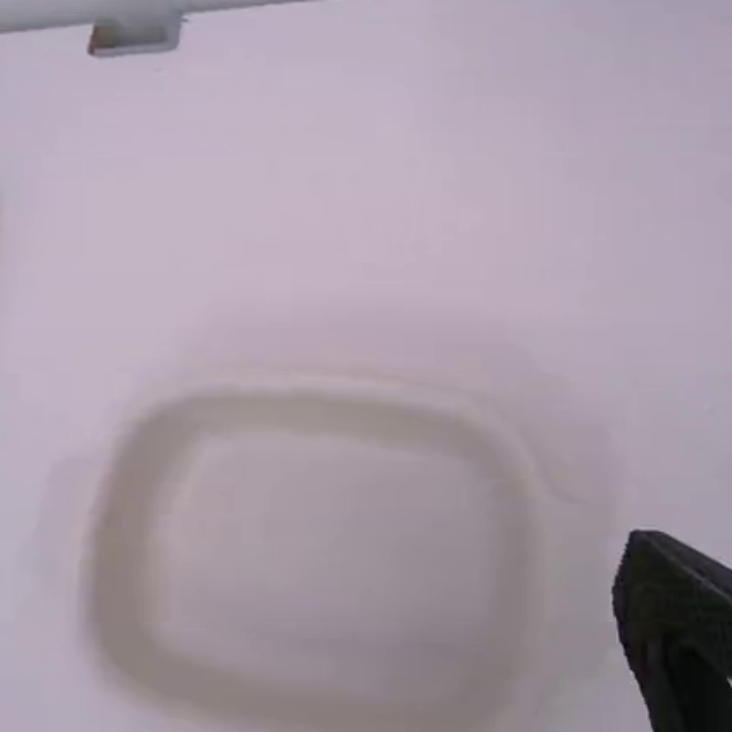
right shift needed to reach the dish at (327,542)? Yep
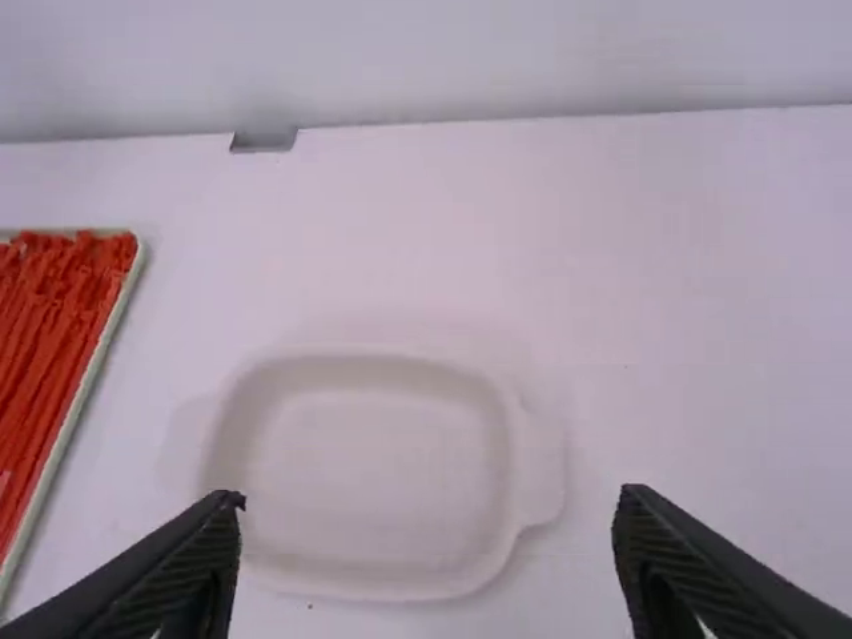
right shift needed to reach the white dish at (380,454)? Nope
